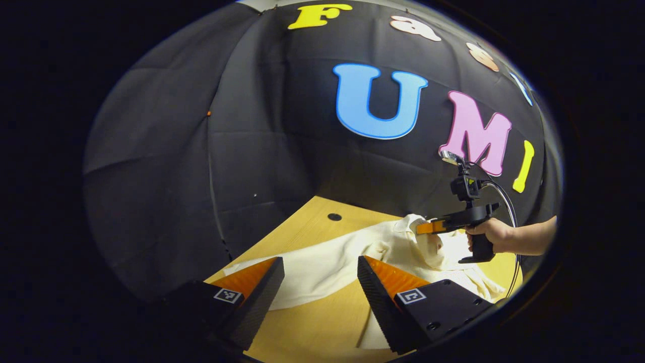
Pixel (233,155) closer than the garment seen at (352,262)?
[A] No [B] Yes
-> [A] No
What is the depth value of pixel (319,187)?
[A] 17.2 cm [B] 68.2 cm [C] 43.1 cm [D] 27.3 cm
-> [B] 68.2 cm
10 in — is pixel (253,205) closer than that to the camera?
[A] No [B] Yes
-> [A] No
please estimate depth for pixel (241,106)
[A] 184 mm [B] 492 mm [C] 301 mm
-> [B] 492 mm
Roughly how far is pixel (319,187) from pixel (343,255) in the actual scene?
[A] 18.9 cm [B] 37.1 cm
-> [B] 37.1 cm
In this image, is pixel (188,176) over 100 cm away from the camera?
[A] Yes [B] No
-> [B] No
